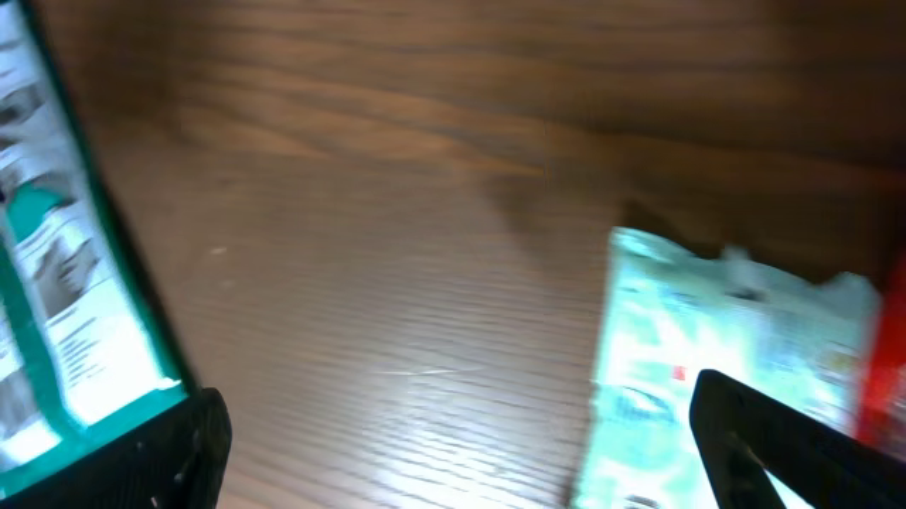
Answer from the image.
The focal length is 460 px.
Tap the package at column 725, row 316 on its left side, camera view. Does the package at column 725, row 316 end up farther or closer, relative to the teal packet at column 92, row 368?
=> farther
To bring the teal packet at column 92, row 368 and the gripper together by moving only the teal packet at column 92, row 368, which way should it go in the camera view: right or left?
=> right
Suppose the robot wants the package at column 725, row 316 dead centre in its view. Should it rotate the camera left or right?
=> right
